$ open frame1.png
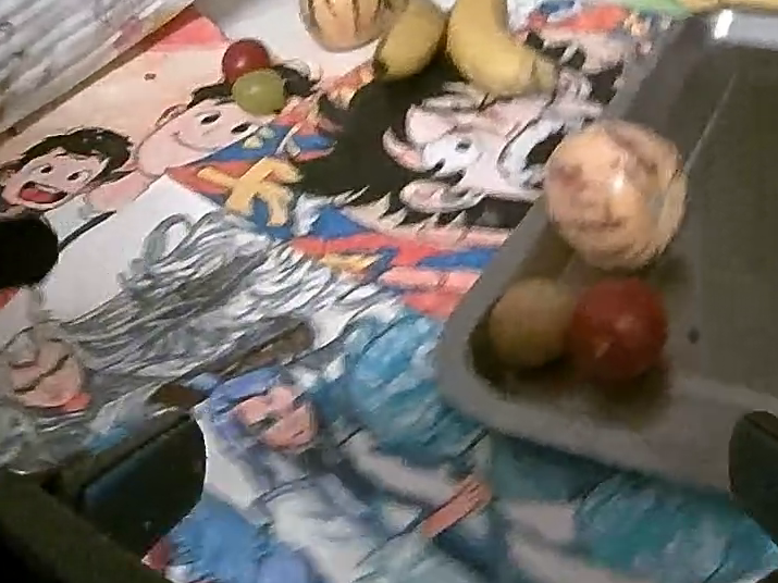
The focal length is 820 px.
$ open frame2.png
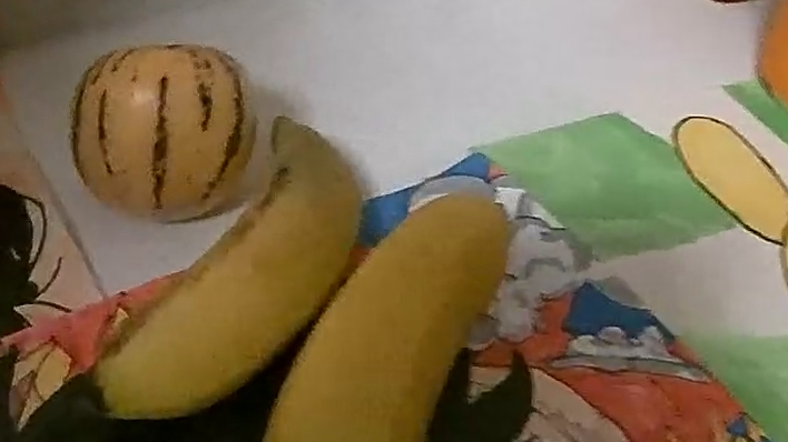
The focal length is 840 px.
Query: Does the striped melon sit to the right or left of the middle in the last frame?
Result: left
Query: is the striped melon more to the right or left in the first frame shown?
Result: right
